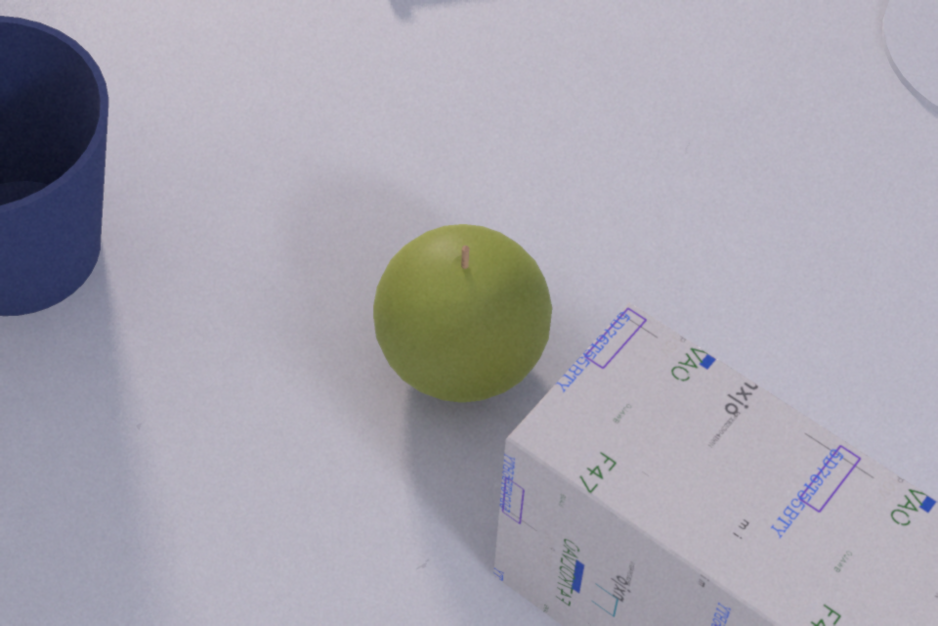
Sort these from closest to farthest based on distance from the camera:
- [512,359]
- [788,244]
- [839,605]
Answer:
[839,605], [512,359], [788,244]

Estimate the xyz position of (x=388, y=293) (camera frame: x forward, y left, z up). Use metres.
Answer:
(0.640, 0.028, 0.007)

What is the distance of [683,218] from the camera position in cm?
72.0

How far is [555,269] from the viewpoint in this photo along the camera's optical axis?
0.705 m

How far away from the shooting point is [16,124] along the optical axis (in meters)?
0.696

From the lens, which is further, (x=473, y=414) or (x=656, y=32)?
(x=656, y=32)

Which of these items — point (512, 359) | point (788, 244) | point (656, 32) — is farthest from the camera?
point (656, 32)

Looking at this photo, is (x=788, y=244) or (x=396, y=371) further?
(x=788, y=244)

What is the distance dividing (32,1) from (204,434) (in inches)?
8.87

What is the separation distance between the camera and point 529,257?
0.649 meters

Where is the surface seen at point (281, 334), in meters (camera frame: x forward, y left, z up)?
(0.685, 0.069, -0.008)

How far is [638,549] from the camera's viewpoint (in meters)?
0.546

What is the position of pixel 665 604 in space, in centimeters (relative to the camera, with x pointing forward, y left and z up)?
(56.0, -6.0, -8.8)

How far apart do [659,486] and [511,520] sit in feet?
0.211

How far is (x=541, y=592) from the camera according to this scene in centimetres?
61.5

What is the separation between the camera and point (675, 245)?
0.713m

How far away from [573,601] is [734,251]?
174 millimetres

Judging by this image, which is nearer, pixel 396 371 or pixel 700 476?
pixel 700 476

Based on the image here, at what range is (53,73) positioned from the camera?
0.672 m

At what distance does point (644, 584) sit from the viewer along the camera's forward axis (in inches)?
22.04

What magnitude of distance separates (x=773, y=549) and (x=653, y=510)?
3.6 centimetres

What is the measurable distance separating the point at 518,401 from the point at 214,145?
0.167 metres

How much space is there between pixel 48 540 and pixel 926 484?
0.309m
